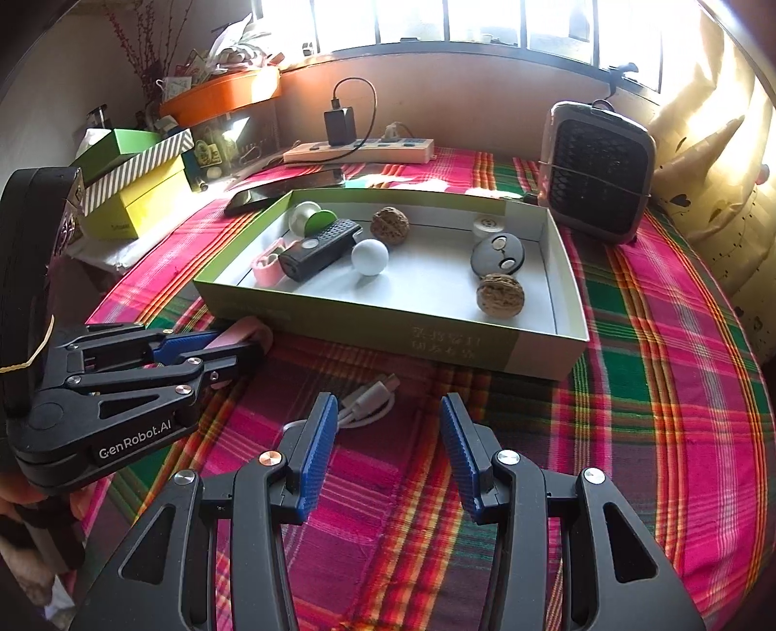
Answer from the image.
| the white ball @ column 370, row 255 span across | 2.6 centimetres. |
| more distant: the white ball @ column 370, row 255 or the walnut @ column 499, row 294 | The white ball. |
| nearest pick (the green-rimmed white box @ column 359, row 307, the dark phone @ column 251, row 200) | The green-rimmed white box. |
